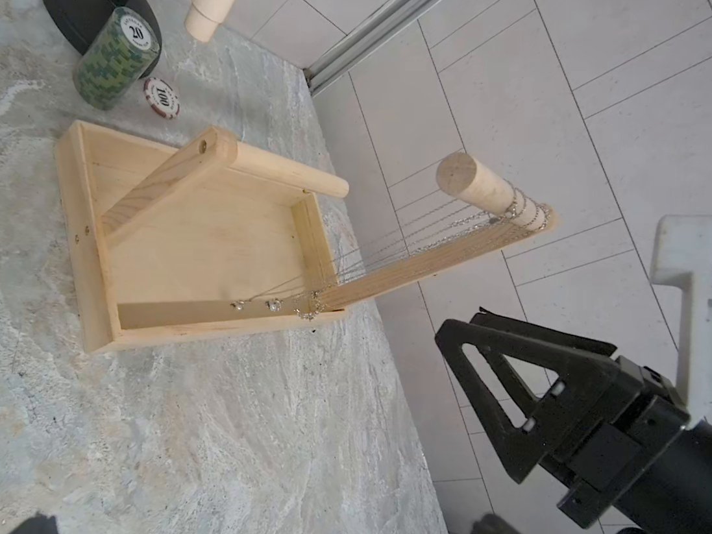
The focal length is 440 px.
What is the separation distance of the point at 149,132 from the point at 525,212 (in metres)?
0.31

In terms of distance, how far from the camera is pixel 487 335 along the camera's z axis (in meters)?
0.26

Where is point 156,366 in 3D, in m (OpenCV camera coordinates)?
(-0.152, 0.072, 0.306)

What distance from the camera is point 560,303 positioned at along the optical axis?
63.4 cm

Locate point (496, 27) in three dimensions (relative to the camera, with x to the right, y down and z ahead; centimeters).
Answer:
(18.0, -30.3, 65.9)

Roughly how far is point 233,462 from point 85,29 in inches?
14.11

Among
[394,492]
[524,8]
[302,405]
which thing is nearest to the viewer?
[302,405]

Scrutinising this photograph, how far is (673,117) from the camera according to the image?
1.931ft

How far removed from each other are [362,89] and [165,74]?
15.45 inches

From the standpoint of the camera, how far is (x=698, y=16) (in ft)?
1.90

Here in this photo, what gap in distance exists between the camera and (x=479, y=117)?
0.67 meters

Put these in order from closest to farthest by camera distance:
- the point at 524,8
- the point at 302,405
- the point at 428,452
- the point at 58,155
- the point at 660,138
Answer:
the point at 58,155, the point at 302,405, the point at 660,138, the point at 524,8, the point at 428,452

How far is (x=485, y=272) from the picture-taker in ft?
2.20

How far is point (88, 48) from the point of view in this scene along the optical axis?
31.0 cm

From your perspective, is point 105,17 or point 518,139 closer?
point 105,17

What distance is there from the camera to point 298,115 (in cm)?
63.6

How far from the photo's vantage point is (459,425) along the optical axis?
68.4 cm

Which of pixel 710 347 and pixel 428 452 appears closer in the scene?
pixel 710 347

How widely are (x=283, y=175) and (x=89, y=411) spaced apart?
7.53 inches

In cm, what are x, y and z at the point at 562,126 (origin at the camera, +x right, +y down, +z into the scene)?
(25.1, -16.5, 63.2)

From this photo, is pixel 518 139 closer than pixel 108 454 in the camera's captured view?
No

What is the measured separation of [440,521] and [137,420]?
47.7 cm

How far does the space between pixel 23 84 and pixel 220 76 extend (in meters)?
0.25
